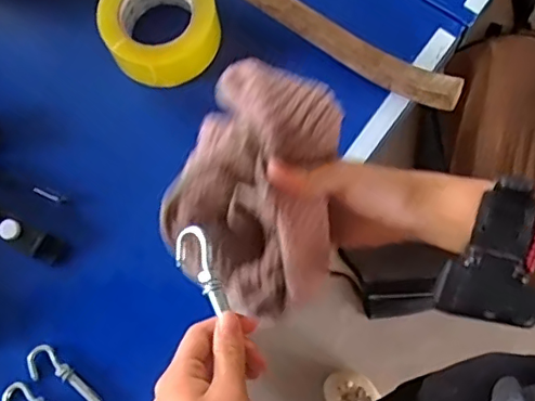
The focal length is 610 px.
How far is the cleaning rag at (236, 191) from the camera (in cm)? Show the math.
Edges: (252, 58), (252, 318)
Actual size ~ 17.7 cm
Size in pixels = 318 - 58 = 260 px
Depth = focal length * actual size / size in pixels = 610 * 17.7 / 260 = 41.5 cm
